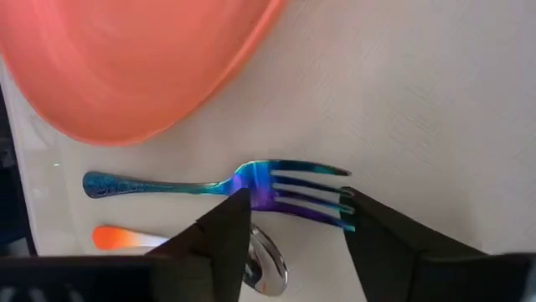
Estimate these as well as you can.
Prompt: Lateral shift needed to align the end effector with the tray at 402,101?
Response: Roughly 0.037m right for the tray at 402,101.

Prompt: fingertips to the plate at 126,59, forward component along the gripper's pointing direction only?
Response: 0.068m or so.

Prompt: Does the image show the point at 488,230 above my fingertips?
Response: No.

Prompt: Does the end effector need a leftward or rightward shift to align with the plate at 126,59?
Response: Looks like left.

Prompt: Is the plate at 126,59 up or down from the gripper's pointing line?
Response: Go up.

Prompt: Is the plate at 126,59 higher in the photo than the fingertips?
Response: Yes.

